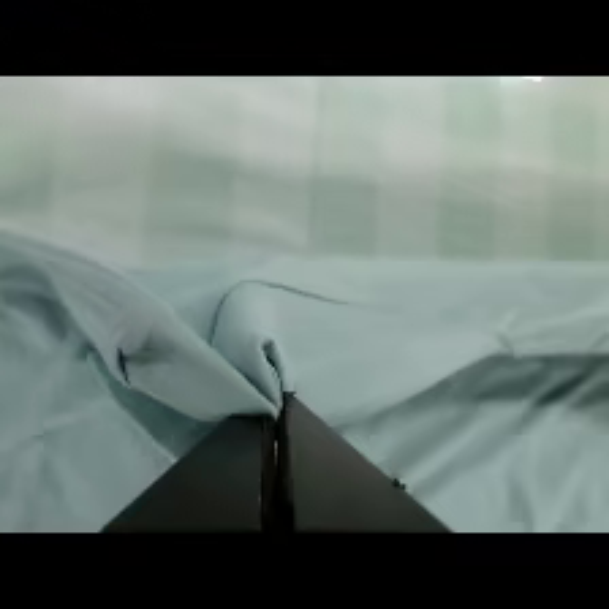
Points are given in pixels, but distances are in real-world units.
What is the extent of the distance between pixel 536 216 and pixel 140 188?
0.778 feet

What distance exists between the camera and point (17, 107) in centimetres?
26.8

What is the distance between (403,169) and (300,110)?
2.58 inches

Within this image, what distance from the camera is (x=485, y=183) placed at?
37.2cm

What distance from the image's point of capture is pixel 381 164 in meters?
0.342

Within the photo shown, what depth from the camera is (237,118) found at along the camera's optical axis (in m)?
0.311

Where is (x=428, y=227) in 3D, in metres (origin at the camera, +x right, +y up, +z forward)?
(0.078, 0.048, 0.355)

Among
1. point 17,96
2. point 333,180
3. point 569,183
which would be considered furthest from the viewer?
point 569,183

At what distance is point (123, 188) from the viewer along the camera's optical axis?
0.285 m

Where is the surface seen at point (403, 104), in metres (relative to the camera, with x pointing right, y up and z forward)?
(0.064, 0.112, 0.348)

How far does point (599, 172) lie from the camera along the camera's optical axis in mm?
411

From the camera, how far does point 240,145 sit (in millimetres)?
310

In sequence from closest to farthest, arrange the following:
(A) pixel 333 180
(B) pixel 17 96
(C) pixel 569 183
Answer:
1. (B) pixel 17 96
2. (A) pixel 333 180
3. (C) pixel 569 183

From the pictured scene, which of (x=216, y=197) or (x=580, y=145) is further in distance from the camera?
(x=580, y=145)

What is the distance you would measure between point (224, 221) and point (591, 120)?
256mm

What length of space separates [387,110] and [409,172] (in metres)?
0.035

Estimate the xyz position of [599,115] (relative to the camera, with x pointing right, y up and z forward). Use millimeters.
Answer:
(199, 126, 411)

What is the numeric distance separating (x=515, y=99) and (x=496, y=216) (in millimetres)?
71

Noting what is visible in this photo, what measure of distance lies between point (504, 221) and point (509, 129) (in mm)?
54

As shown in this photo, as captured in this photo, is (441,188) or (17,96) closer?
(17,96)

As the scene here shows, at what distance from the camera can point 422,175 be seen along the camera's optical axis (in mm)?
353

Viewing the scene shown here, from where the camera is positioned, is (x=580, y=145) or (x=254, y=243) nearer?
(x=254, y=243)

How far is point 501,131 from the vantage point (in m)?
0.377
